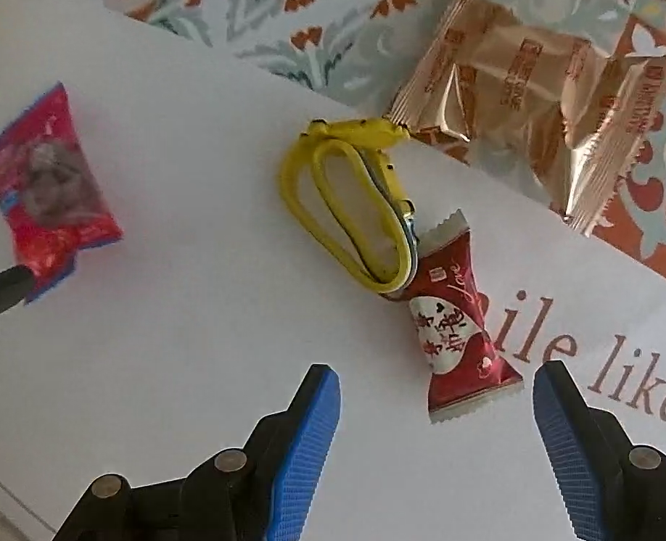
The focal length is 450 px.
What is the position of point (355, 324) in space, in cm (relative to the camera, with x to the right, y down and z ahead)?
(0.8, 1.9, 16.0)

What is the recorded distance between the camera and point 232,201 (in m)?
0.16

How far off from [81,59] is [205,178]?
0.309 ft

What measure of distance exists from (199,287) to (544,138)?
0.13m

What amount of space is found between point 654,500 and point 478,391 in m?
0.09

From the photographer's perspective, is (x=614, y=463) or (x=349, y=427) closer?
(x=614, y=463)

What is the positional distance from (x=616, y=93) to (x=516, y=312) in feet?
0.28

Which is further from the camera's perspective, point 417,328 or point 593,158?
point 417,328

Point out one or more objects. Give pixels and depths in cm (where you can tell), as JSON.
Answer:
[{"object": "pink packet", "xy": [43, 186]}, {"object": "yellow looped band", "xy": [348, 200]}, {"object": "small red candy packet", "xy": [453, 331], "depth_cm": 13.7}]

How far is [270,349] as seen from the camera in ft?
0.54

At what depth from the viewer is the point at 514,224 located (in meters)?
0.15

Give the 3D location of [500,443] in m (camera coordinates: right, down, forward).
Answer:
(0.063, 0.069, 0.158)

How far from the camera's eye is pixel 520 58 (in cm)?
11.7

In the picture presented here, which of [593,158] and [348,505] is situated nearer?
[593,158]

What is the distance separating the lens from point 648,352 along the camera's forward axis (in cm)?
14.7

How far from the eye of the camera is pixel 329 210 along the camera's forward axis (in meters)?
0.14

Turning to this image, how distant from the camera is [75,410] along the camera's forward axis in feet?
0.60

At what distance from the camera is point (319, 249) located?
0.16 meters
